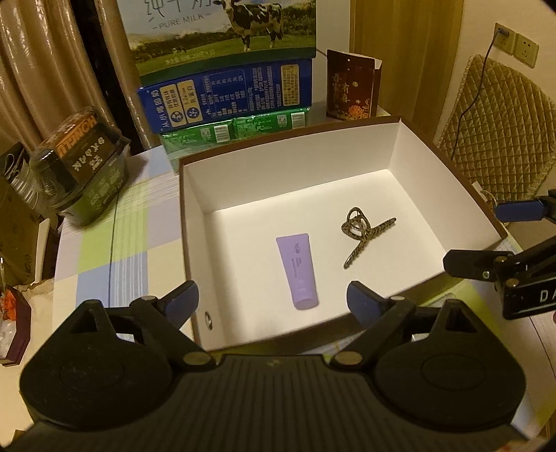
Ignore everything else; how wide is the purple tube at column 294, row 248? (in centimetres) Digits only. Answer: 3.5
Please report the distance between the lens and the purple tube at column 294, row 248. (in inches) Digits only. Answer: 13.9
